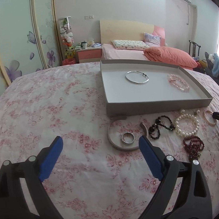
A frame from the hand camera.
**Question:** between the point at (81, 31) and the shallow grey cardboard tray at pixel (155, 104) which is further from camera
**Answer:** The point at (81, 31).

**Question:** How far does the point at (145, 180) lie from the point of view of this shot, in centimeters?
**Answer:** Approximately 11.1 cm.

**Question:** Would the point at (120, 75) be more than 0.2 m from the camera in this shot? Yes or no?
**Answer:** Yes.

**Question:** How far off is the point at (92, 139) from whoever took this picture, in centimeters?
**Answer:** Approximately 15.7 cm.

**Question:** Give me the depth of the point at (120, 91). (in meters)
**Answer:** Approximately 0.241 m.

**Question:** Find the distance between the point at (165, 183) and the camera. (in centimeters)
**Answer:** Approximately 4.5 cm.

